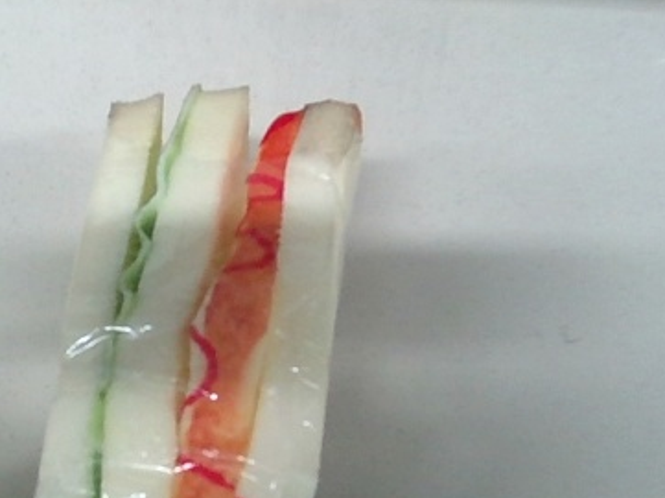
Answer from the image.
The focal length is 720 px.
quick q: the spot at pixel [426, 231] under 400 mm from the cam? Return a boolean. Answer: true
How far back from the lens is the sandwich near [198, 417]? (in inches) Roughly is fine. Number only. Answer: 4
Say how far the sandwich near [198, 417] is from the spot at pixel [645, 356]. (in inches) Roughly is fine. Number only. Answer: 7
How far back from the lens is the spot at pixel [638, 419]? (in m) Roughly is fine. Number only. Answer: 0.24
